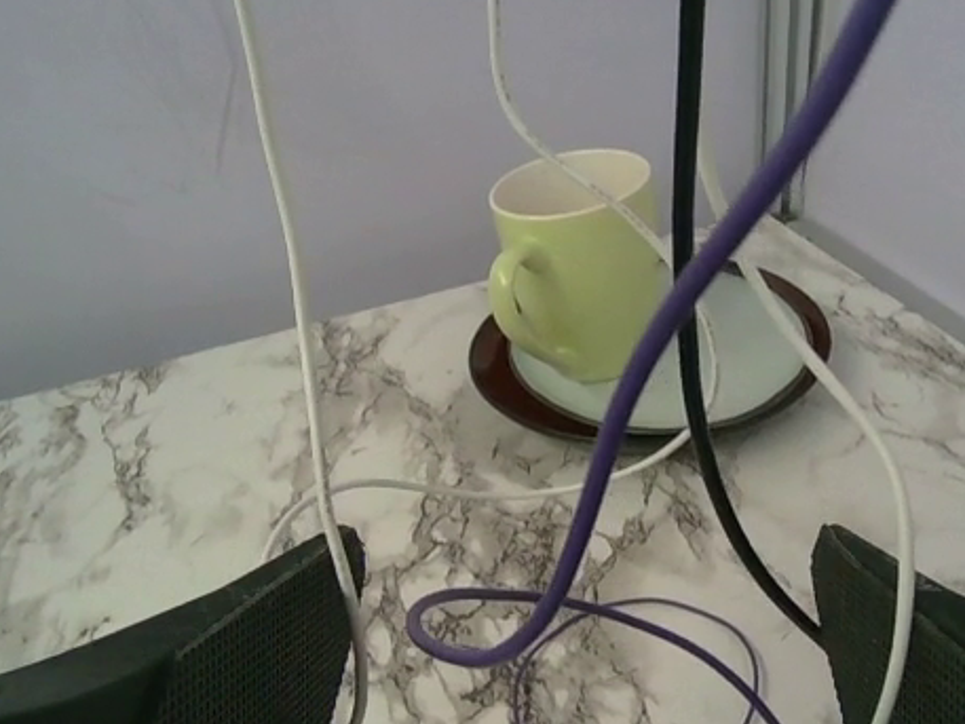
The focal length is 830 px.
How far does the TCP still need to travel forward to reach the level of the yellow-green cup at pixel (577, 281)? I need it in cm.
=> Estimated 23.7 cm.
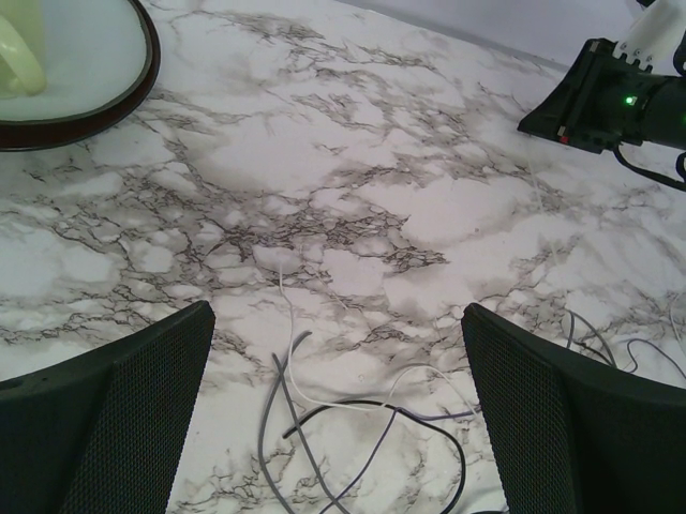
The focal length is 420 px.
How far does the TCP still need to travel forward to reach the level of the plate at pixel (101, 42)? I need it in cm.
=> Estimated 26.2 cm.
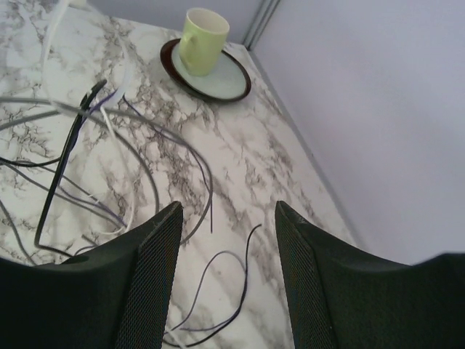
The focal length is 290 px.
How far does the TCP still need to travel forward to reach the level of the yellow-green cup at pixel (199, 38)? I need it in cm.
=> Estimated 43.2 cm.
